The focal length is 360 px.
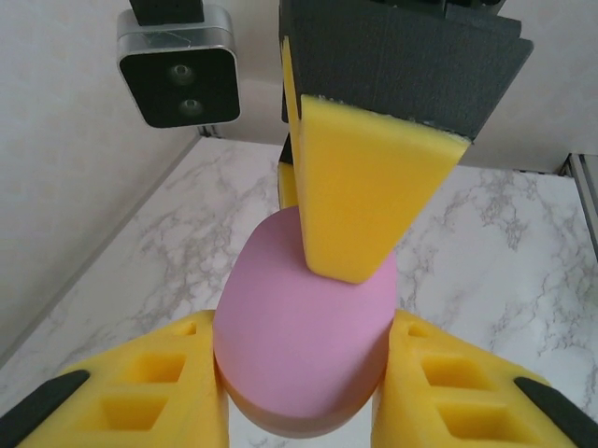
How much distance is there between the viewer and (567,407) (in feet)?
0.175

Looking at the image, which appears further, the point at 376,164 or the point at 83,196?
the point at 83,196

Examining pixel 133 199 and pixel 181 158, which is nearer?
pixel 133 199

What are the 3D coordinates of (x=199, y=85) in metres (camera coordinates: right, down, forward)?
(-0.039, -0.055, 0.144)

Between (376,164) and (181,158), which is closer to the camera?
(376,164)

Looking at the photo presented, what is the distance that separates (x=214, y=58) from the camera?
134 mm

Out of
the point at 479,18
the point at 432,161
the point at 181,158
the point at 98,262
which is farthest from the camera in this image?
the point at 181,158

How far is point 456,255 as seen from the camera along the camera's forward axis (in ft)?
1.667

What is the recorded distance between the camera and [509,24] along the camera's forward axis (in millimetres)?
92

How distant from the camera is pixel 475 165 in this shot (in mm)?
709

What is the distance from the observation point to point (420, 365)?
0.064m

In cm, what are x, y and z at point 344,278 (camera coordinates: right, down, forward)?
(1.1, 1.2, 8.2)

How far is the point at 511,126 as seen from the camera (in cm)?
63.7

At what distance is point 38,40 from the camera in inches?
18.20

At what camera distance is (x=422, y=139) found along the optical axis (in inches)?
2.61

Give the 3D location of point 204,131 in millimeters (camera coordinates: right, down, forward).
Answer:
(-213, -211, 833)

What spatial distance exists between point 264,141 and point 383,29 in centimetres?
77.6

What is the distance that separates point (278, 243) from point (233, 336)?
0.027m

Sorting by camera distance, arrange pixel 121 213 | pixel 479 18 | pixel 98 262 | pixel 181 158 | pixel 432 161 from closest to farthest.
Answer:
pixel 432 161
pixel 479 18
pixel 98 262
pixel 121 213
pixel 181 158

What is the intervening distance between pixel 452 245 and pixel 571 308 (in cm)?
15.6

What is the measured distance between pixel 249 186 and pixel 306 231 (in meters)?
0.591

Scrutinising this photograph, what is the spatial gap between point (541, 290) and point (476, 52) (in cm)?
48.8

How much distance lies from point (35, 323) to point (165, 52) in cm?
52.5
